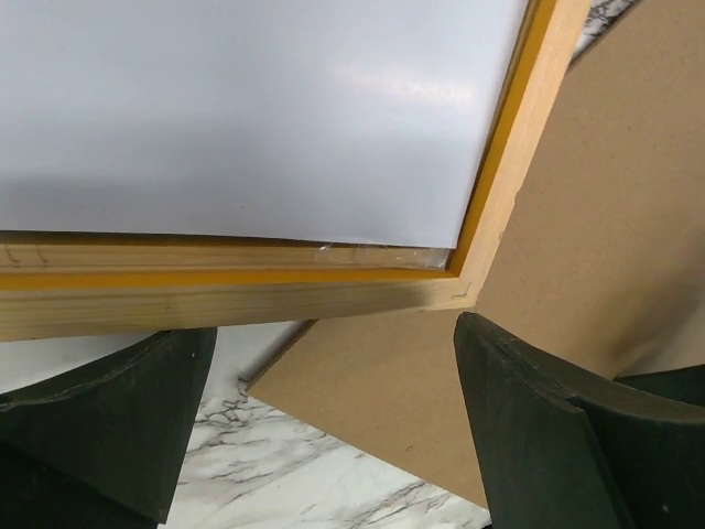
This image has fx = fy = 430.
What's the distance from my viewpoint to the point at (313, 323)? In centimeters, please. 17.4 centimeters
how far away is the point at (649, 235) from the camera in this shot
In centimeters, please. 25.3 centimeters
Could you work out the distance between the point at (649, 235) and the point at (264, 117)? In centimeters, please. 24.5 centimeters
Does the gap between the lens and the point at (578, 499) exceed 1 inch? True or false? true
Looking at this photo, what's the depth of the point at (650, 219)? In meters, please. 0.246 meters
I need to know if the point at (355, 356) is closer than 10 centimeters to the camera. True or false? false
